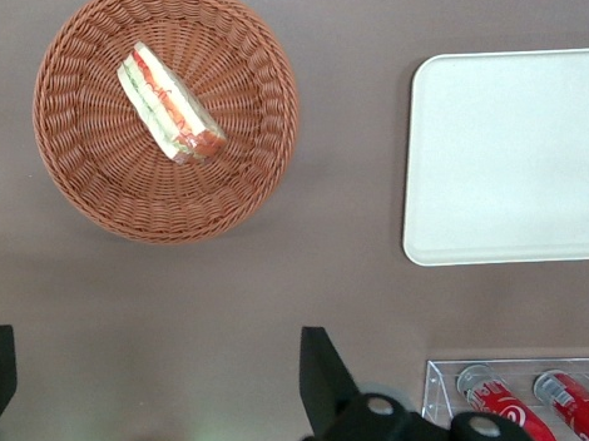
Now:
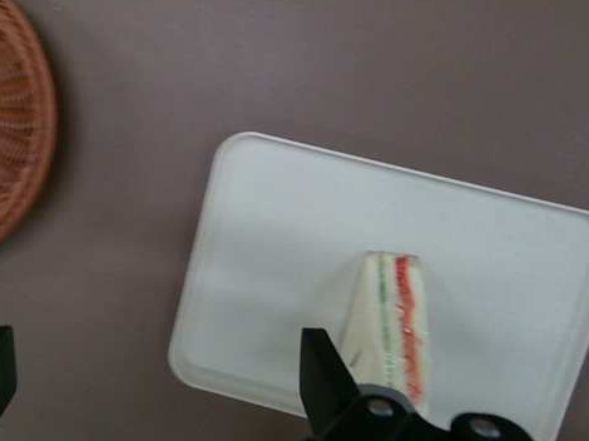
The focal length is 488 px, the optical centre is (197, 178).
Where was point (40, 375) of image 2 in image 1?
[300, 298]
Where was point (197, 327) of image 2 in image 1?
[420, 222]
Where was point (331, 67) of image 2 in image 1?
out of view
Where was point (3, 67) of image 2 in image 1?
[221, 57]
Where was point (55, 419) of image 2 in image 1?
[319, 328]
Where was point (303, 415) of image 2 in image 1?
[516, 262]
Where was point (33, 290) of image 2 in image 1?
[279, 234]
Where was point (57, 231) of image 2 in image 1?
[290, 181]
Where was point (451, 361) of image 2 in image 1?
out of view
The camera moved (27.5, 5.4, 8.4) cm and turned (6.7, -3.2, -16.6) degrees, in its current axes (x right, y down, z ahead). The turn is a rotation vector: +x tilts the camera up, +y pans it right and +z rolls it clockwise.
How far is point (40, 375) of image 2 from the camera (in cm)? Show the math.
Match in image 1: (300, 298)
Lens distortion: small
With the camera's turn undone = (300, 298) rotated by (-6.7, 3.2, 16.6) degrees = (284, 392)
Disparity in x = 284 - 40 = 244 px
Pixels from centre = 284 - 197 = 87 px
Depth = (focal length * move right - pixels from centre * move ahead) / disparity = (488 * 27.5 - 87 * 8.4) / 244 = (13420 - 730.8) / 244 = 12689.2 / 244 = 52.0 cm
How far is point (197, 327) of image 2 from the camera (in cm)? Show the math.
Match in image 1: (420, 222)
Lens distortion: small
With the camera's turn undone = (420, 222) rotated by (-6.7, 3.2, 16.6) degrees = (428, 352)
Disparity in x = 428 - 197 = 231 px
Pixels from centre = 428 - 197 = 231 px
Depth = (focal length * move right - pixels from centre * move ahead) / disparity = (488 * 27.5 - 231 * 8.4) / 231 = (13420 - 1940.4) / 231 = 11479.6 / 231 = 49.7 cm
